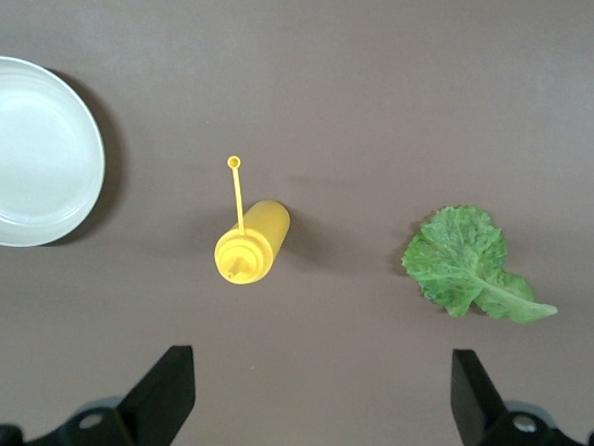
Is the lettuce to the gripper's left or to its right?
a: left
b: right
b
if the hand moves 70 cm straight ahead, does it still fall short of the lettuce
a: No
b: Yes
a
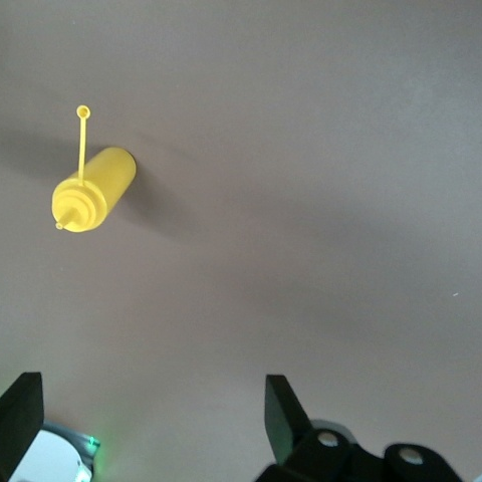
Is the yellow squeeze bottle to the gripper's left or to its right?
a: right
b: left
b
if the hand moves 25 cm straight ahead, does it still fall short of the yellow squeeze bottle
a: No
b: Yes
a
